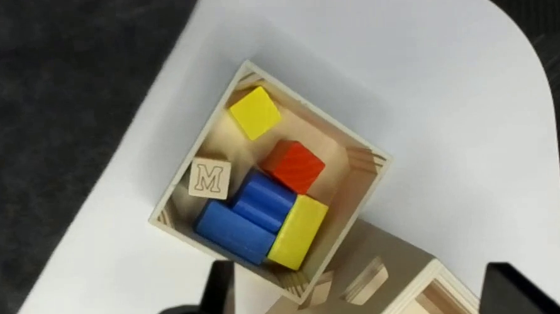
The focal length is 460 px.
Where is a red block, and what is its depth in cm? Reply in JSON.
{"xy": [296, 166], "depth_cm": 33.6}
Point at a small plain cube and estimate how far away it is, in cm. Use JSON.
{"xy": [209, 178], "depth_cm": 35.5}
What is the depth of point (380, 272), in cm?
33.5
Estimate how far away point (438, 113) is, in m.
0.409
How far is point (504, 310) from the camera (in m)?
0.144
